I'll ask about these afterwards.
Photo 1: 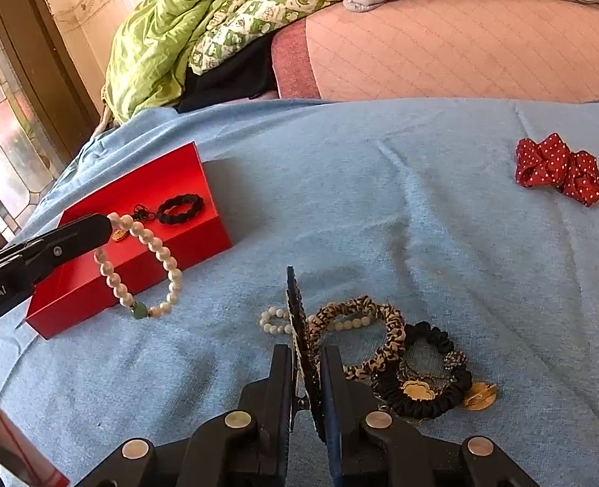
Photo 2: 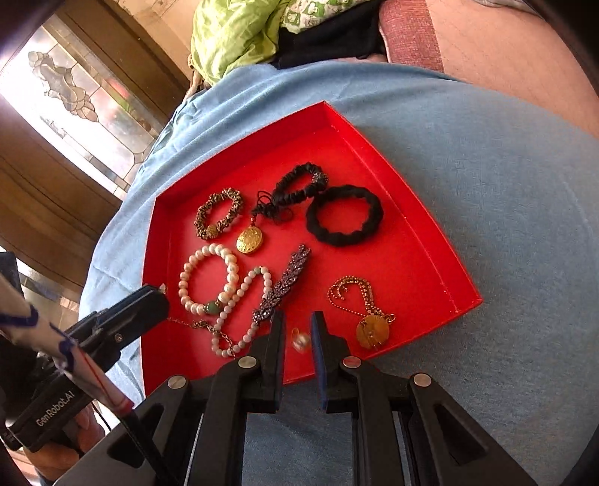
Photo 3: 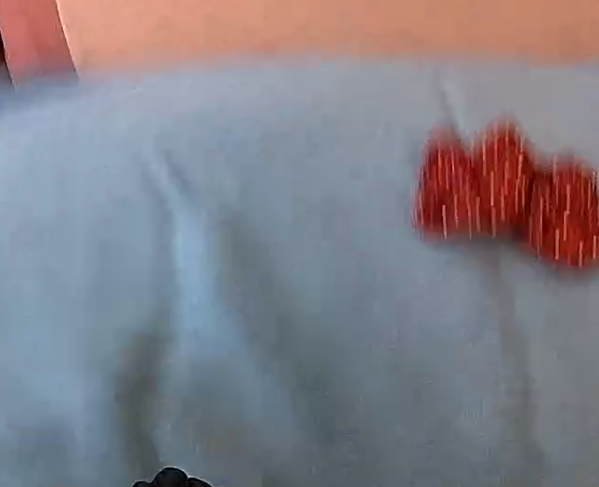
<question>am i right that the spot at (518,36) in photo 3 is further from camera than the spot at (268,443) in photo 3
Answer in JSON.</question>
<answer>{"value": true}</answer>
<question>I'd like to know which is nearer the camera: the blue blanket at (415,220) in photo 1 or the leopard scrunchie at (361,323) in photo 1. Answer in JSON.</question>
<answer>{"value": "leopard scrunchie"}</answer>
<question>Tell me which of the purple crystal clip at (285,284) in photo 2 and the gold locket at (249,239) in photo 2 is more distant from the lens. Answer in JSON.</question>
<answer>{"value": "gold locket"}</answer>
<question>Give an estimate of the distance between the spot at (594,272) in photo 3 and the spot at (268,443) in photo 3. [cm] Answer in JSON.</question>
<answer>{"value_cm": 16.5}</answer>
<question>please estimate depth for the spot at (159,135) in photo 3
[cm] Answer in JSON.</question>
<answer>{"value_cm": 36.6}</answer>
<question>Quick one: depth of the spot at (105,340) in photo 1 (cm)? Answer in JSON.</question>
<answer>{"value_cm": 24.8}</answer>
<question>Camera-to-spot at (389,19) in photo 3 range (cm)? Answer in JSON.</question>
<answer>{"value_cm": 48.7}</answer>
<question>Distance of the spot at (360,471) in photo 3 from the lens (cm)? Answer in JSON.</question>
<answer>{"value_cm": 16.4}</answer>
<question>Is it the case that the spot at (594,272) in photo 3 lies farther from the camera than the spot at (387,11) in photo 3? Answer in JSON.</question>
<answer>{"value": false}</answer>
